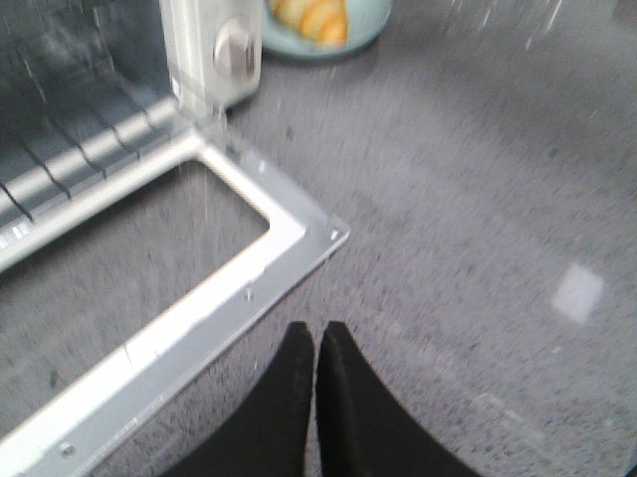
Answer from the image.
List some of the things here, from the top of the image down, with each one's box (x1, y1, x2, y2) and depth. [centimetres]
- light blue plate: [263, 0, 391, 60]; 55.7 cm
- croissant: [269, 0, 348, 46]; 49.5 cm
- white toaster oven: [0, 0, 348, 477]; 38.1 cm

